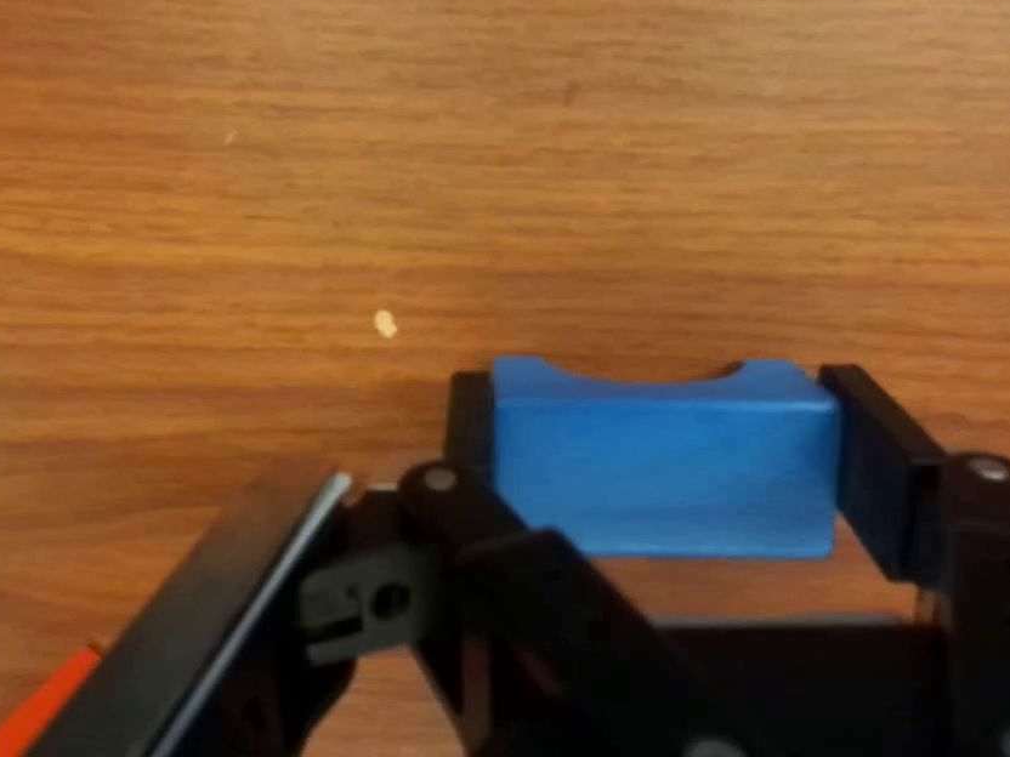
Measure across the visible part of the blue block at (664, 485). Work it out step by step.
Physical size ≈ 3.1 cm
Edges: (664, 557), (666, 383)
Size in the image = √((666 − 664)² + (557 − 383)²) = 174 px
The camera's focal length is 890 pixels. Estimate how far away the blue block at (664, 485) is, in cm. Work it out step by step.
Depth = focal length × physical size / size in the image = 890 × 3.1 / 174 = 15.9 cm
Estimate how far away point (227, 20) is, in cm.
17.2
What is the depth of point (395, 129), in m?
0.175
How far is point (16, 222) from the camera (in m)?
0.178
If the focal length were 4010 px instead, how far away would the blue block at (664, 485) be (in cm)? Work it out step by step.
Depth = focal length × physical size / size in the image = 4010 × 3.1 / 174 = 71.4 cm
